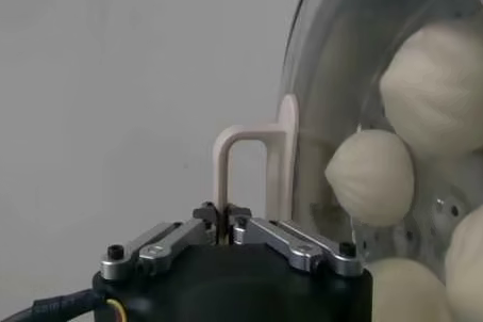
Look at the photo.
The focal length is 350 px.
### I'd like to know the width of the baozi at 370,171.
6.1 centimeters.

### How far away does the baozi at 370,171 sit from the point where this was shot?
25.6 centimeters.

